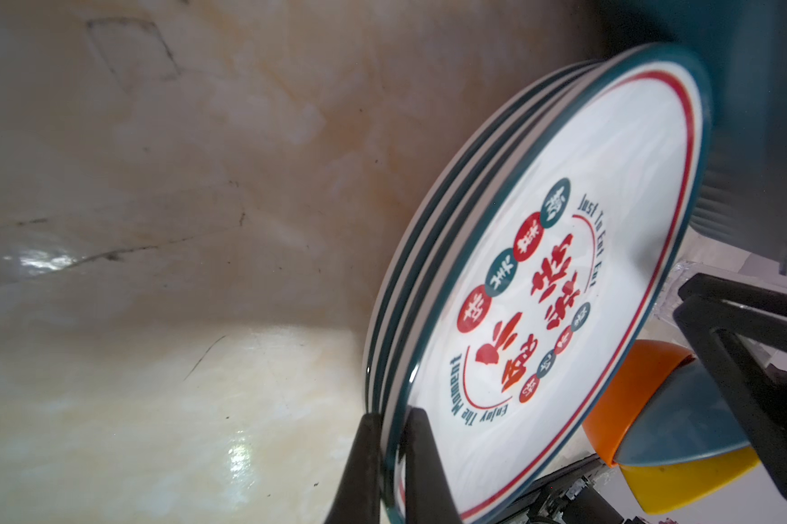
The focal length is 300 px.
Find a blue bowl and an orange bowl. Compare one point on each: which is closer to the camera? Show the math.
Blue bowl: at (683, 423), depth ~ 20.4 cm
Orange bowl: at (626, 398), depth ~ 23.1 cm
Depths: 20.4 < 23.1
Closer: blue bowl
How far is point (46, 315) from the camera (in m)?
0.07
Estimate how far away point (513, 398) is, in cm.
16.8
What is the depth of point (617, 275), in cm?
17.6
